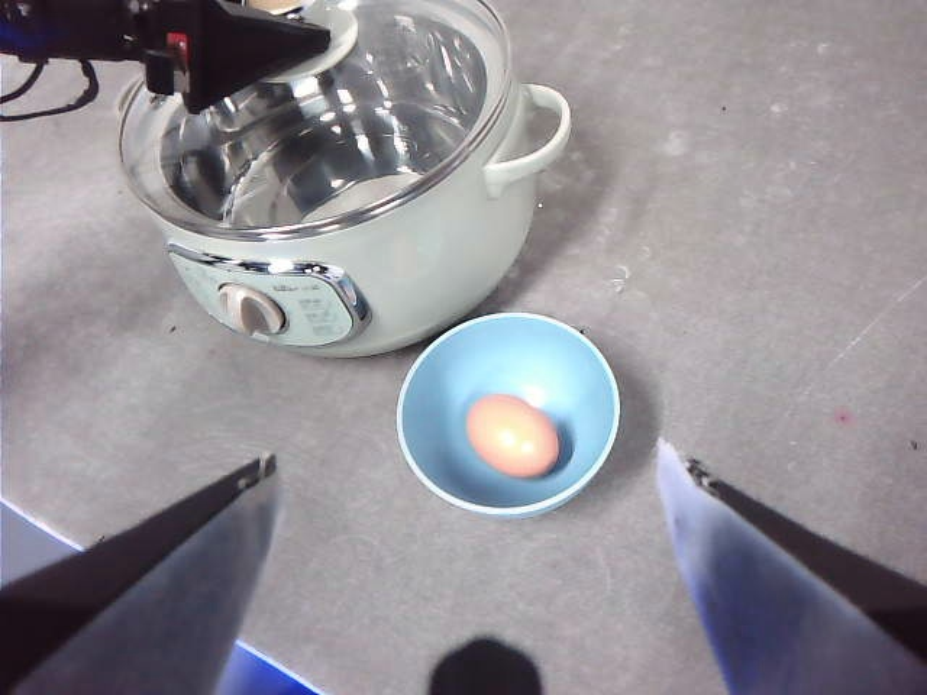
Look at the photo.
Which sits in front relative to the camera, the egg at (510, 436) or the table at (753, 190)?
the egg

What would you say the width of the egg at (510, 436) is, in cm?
about 4.1 cm

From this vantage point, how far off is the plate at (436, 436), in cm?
about 38.0 cm

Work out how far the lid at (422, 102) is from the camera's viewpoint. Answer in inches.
about 18.8 in

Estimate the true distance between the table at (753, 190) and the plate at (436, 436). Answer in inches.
about 11.7 in

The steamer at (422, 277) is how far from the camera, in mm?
about 375 mm

